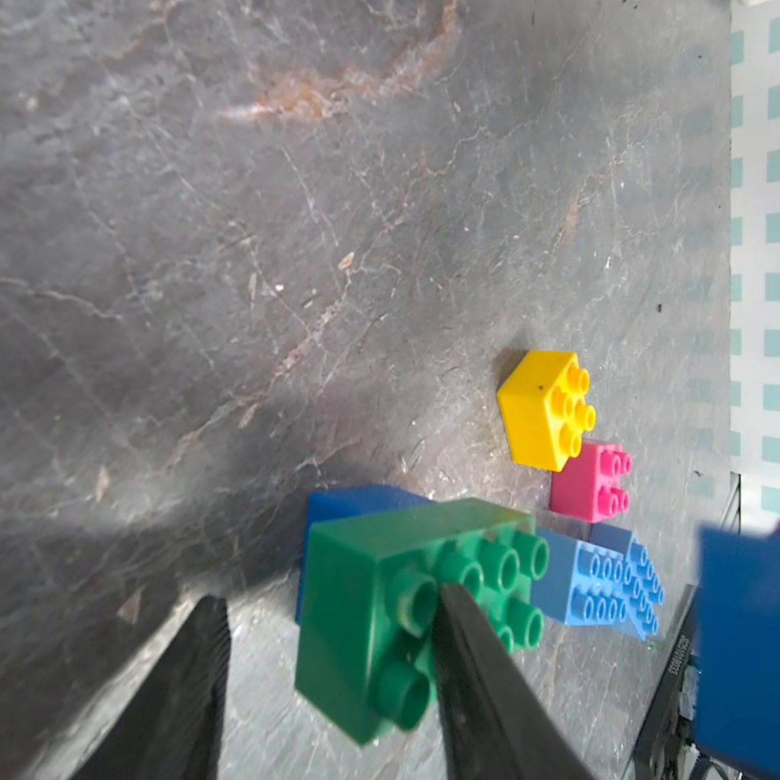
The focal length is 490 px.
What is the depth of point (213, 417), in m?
0.105
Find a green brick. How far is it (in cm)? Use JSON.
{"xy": [378, 567], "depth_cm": 8.8}
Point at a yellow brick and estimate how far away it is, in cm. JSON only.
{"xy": [547, 415], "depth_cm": 17.8}
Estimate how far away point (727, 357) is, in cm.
53.2
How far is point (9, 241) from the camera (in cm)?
7.9
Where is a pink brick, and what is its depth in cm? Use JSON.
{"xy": [586, 488], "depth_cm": 21.5}
